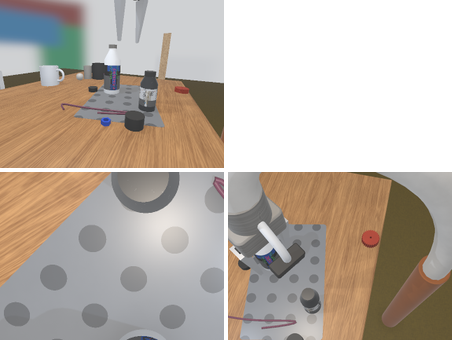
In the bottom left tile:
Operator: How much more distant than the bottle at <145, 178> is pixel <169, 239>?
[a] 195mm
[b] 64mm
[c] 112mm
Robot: c
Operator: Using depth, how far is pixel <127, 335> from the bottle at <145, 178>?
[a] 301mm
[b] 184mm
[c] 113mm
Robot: b
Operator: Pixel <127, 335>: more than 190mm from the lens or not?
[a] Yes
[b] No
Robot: a
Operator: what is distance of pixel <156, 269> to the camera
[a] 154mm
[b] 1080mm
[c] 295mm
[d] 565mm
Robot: c
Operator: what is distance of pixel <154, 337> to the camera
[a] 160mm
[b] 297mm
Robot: b
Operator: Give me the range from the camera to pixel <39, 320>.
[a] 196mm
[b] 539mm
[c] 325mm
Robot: c
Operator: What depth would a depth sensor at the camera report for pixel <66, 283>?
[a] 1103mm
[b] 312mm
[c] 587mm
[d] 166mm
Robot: b
